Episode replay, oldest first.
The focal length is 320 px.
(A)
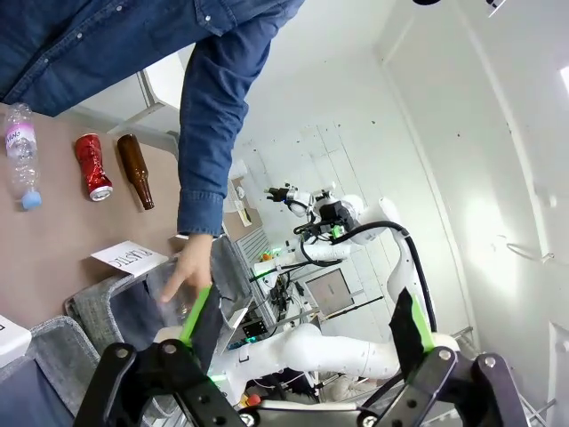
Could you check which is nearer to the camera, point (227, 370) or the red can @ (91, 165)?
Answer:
Looking at point (227, 370) and the red can @ (91, 165), the camera sits closer to the red can @ (91, 165).
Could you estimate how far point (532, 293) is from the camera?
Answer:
From the lens, point (532, 293) is about 6.7ft away.
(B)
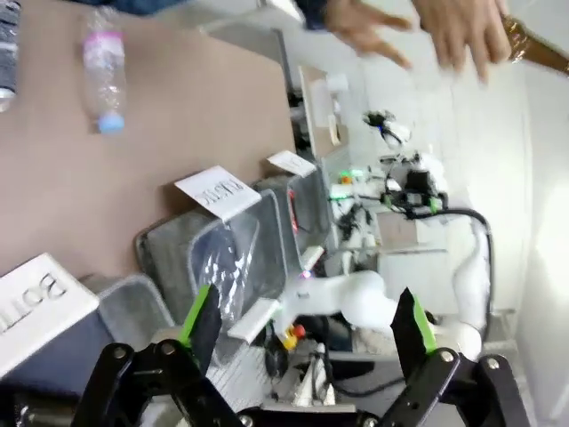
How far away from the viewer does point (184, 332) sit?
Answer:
In camera coordinates, point (184, 332) has a depth of 0.4ft.
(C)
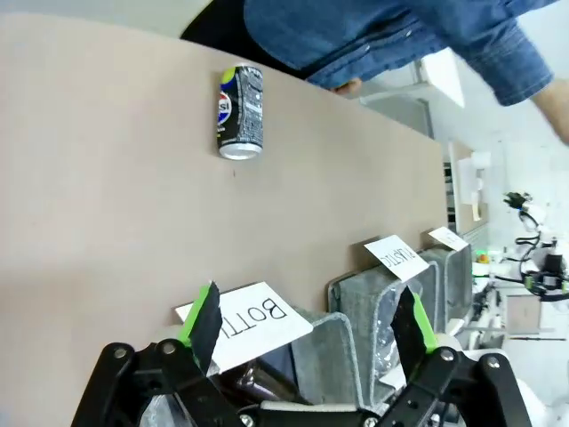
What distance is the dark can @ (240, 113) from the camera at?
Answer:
The z-distance from the camera to the dark can @ (240, 113) is 1.2ft.
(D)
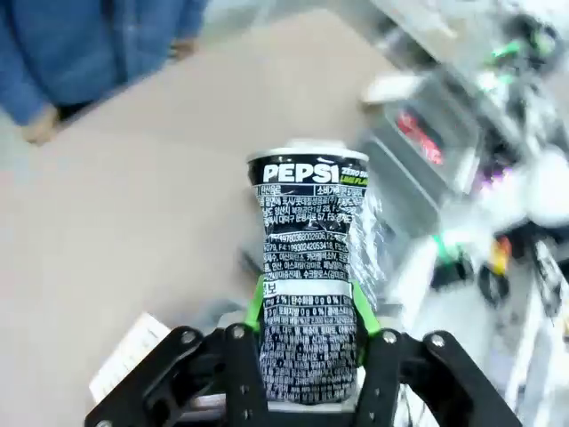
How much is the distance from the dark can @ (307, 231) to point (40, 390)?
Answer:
From the dark can @ (307, 231) to point (40, 390) it is 1.4ft.
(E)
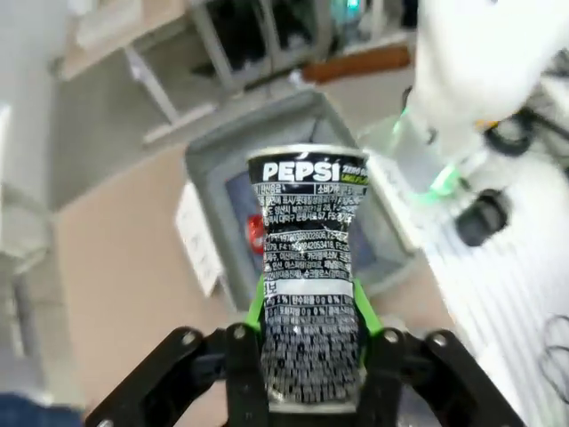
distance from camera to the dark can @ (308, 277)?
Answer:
By my estimate, the dark can @ (308, 277) is 0.4ft from the camera.
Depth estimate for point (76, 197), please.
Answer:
By my estimate, point (76, 197) is 5.5ft from the camera.
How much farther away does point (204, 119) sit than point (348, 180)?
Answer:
The additional distance from the camera to point (204, 119), beyond point (348, 180), is 5.2ft.
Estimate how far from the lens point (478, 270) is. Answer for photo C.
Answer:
Looking through the camera, point (478, 270) is about 5.9ft away.
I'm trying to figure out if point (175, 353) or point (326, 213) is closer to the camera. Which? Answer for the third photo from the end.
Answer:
Between point (326, 213) and point (175, 353), the nearer to the camera turns out to be point (175, 353).
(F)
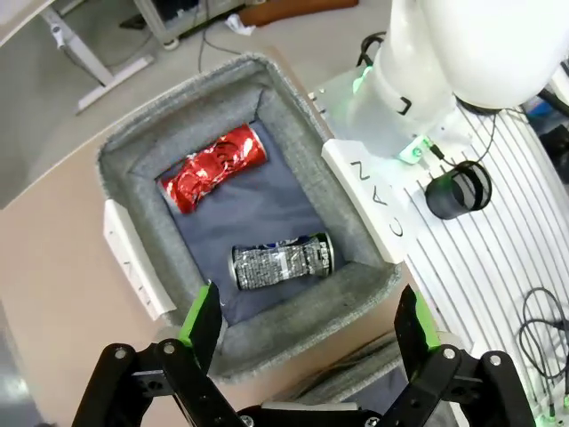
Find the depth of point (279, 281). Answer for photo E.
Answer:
The distance from the camera to point (279, 281) is 0.4ft.
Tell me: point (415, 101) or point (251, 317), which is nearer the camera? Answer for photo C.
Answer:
Measured from the camera, the closer of point (415, 101) and point (251, 317) is point (251, 317).
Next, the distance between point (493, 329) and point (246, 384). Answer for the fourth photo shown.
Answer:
The distance separating point (493, 329) and point (246, 384) is roughly 3.4ft.
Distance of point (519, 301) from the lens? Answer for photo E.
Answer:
Point (519, 301) is at a depth of 1.7ft.
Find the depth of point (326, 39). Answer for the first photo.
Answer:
By my estimate, point (326, 39) is 9.1ft from the camera.
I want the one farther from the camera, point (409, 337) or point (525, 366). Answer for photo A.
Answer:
From the camera's viewpoint, the farther of point (409, 337) and point (525, 366) is point (525, 366).
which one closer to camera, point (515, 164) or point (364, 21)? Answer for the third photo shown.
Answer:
Measured from the camera, the closer of point (515, 164) and point (364, 21) is point (364, 21).
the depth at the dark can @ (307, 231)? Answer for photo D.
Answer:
Relative to the camera, the dark can @ (307, 231) sits at a depth of 0.4ft.
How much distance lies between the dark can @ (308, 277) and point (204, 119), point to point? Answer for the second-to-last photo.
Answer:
The dark can @ (308, 277) and point (204, 119) are 5.7ft apart.
